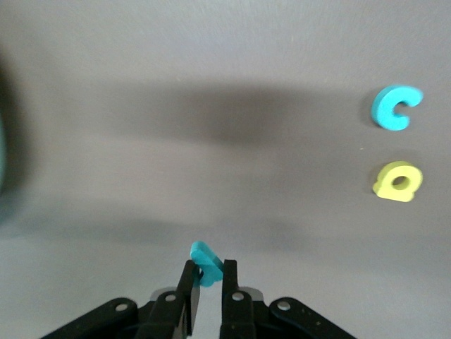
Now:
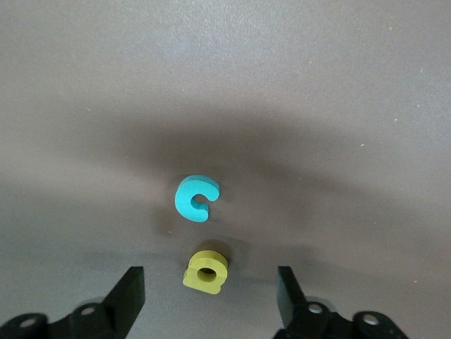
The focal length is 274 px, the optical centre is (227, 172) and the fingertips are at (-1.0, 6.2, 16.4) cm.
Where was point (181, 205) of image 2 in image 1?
[382, 115]
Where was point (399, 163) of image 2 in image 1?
out of view
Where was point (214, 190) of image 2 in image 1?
[416, 95]
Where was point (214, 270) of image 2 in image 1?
[408, 177]
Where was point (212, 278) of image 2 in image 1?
[406, 185]
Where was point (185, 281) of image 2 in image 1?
[380, 193]
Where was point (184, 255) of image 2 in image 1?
[375, 169]
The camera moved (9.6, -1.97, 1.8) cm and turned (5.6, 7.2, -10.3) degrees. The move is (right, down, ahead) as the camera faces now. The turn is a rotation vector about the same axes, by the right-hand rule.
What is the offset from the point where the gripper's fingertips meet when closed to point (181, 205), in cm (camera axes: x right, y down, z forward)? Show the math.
Match in image 1: (382, 115)
Lens distortion: small
Without the rotation = (382, 115) rotated by (-5.6, -7.2, 10.3) degrees = (343, 168)
Shift in x = 343 - 181 = 162 px
Pixels from centre = 343 - 227 = 116 px
Depth = (focal length · move right - pixels from centre · move ahead) / shift = (274 · 9.6 - 116 · 1.8) / 162 = (2630.4 - 208.8) / 162 = 2421.6 / 162 = 14.9 cm
Right of the camera = (x - centre x) · depth / focal length = (181 - 227) · 14.9 / 274 = -2.5 cm
Down from the camera = (y - centre y) · depth / focal length = (205 - 172) · 14.9 / 274 = 1.8 cm
Offset = (right, down, depth) - fingertips = (-2.5, 1.8, 14.9) - (-1.0, 6.2, 16.4) = (-1.5, -4.4, -1.5) cm
Would the fingertips close on that exact spot? no
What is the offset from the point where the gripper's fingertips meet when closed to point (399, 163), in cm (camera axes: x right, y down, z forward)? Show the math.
Match in image 1: out of view, so can't triangulate
Depth ≈ 14.9 cm
Right of the camera = (x - centre x) · depth / focal length = (399 - 227) · 14.9 / 274 = 9.4 cm
Down from the camera = (y - centre y) · depth / focal length = (163 - 172) · 14.9 / 274 = -0.5 cm
Offset = (right, down, depth) - fingertips = (9.4, -0.5, 14.9) - (-1.0, 6.2, 16.4) = (10.4, -6.7, -1.5) cm
Would the fingertips close on that exact spot? no
